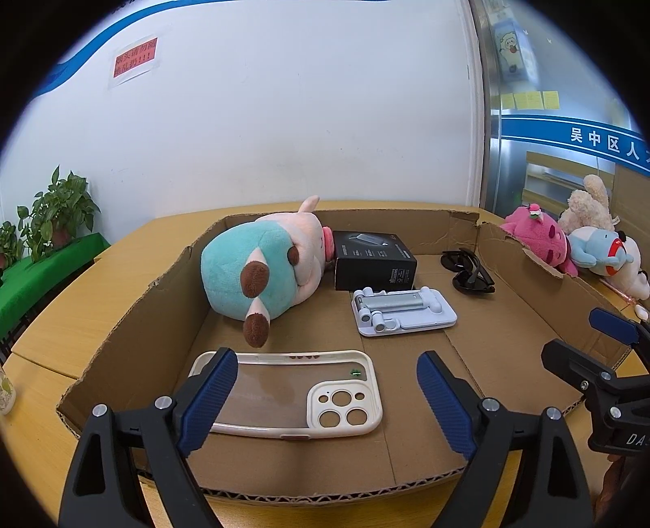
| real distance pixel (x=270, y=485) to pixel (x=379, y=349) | 148 mm. |
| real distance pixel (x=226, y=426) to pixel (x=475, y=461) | 154 mm. |
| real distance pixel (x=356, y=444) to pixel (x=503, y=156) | 1150 mm. |
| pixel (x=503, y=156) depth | 758 mm. |
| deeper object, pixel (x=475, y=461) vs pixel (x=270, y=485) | Pixel (x=270, y=485). |
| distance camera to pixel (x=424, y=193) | 885 mm. |
